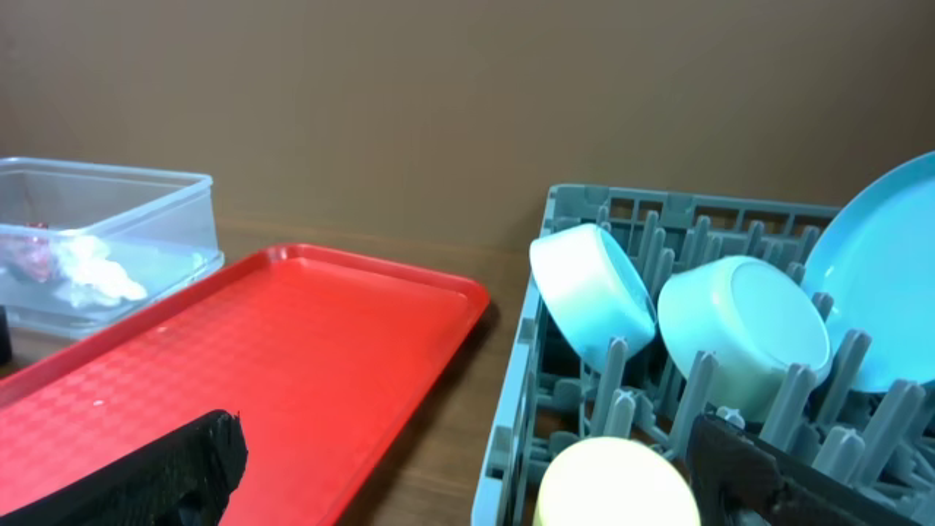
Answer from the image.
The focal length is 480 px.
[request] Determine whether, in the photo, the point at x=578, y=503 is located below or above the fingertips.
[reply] Below
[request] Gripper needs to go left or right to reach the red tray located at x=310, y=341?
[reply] Left
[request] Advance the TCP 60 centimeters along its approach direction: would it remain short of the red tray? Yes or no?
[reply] No
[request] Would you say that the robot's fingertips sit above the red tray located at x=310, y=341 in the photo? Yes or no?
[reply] No
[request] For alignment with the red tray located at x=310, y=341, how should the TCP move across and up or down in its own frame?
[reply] 14.3 centimeters left and 17.7 centimeters down
